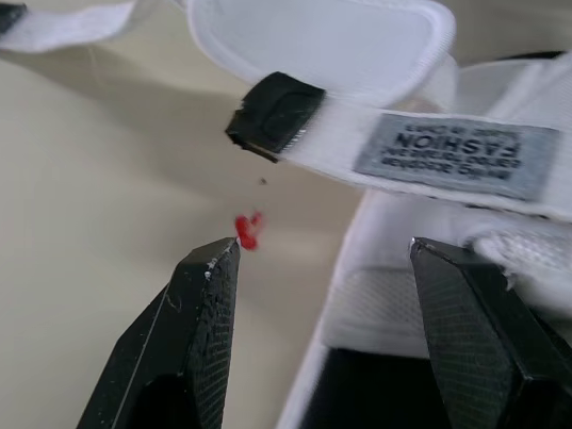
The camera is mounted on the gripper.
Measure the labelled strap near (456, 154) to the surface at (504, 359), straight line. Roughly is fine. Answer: My estimate is 4 cm.
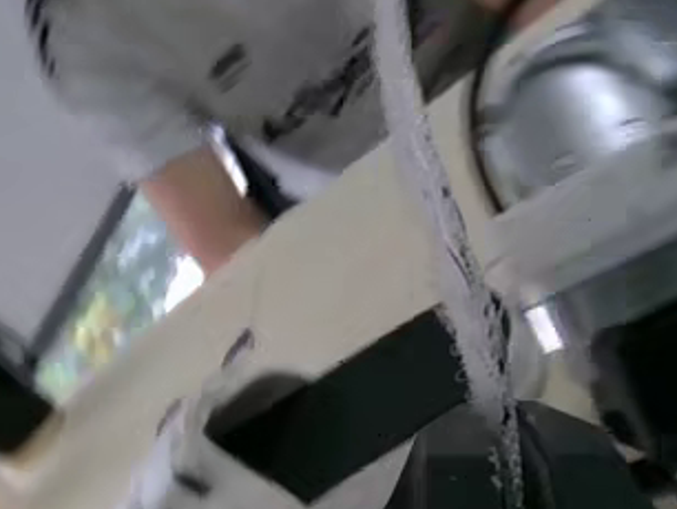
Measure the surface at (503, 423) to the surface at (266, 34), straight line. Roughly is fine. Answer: My estimate is 84 cm.
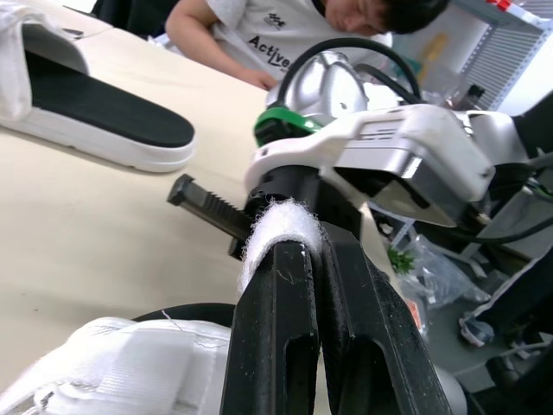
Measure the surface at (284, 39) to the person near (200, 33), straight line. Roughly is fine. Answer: My estimate is 21 cm.
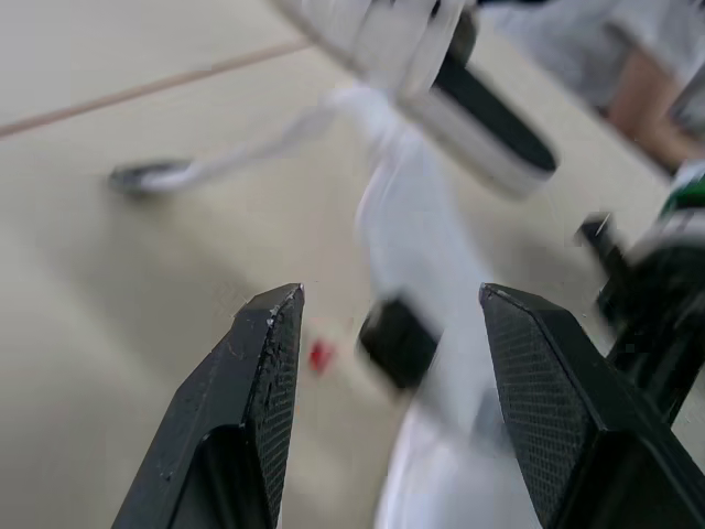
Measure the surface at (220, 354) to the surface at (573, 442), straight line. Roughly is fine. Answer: My estimate is 5 cm.
